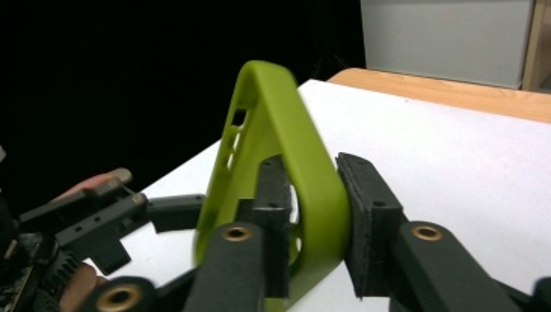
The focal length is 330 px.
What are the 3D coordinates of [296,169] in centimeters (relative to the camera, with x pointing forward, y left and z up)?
(9.0, -0.6, -0.4)

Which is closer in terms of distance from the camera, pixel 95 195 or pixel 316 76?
pixel 95 195

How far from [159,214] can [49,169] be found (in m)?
0.904

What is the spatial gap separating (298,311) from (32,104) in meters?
0.896

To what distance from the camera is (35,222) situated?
7.08 inches

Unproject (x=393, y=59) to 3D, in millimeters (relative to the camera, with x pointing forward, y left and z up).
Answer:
(1662, -604, 494)

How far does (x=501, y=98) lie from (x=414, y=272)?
0.472 metres

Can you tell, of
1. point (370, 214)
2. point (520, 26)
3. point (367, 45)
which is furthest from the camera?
point (367, 45)

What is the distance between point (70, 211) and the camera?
0.615 feet

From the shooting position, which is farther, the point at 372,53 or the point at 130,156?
the point at 372,53

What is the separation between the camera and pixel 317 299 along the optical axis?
259mm

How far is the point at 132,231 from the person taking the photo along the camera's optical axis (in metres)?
0.190

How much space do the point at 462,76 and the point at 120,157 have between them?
1.429m

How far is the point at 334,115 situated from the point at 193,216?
1.060 ft

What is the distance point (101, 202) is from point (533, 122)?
41.6 cm

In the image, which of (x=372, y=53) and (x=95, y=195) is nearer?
(x=95, y=195)

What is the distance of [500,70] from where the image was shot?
1309 millimetres

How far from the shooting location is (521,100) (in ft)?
1.357

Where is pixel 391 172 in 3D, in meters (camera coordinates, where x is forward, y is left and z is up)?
(0.349, -0.126, -0.018)

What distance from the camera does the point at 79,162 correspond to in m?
0.954

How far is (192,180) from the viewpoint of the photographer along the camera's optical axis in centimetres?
44.7

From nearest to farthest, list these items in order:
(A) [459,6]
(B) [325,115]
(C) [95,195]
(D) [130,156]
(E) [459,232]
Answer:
(C) [95,195], (E) [459,232], (B) [325,115], (D) [130,156], (A) [459,6]

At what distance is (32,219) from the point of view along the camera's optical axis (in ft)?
0.587
